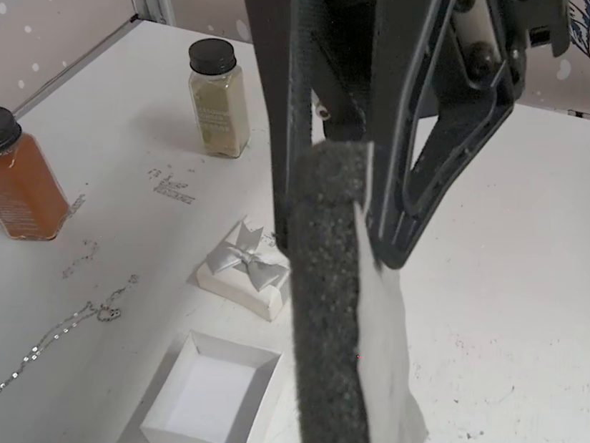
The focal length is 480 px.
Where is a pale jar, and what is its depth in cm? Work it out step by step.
Position in the image: (219, 99)
Opposite edges: (192, 102), (244, 95)
Size in the image = √((244 − 192)² + (102 − 95)²) = 52 px
Actual size ≈ 5.1 cm
Distance from the camera = focal length × actual size ÷ size in the image = 480 × 5.1 ÷ 52 = 47.1 cm
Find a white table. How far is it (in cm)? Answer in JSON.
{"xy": [535, 270], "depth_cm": 44.8}
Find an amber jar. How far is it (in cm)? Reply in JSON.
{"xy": [11, 174], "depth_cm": 38.2}
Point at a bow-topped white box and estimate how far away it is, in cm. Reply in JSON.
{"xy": [241, 267], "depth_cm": 40.5}
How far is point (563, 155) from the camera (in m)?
0.561
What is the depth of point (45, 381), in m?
0.356
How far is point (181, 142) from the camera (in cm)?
53.7
